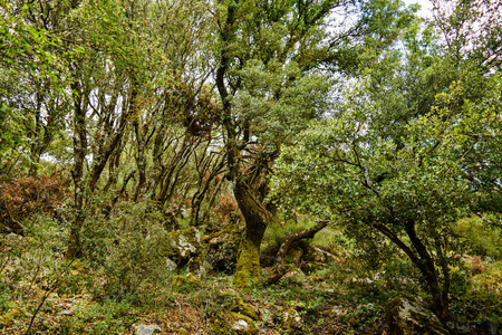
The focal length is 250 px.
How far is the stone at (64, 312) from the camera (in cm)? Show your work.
Edge pixels: (56, 313), (73, 313)
Physical size ~ 31.8 cm
Size in the image = 73 - 56 = 17 px
Distance = focal length * physical size / size in the image = 250 * 31.8 / 17 = 467.6 cm
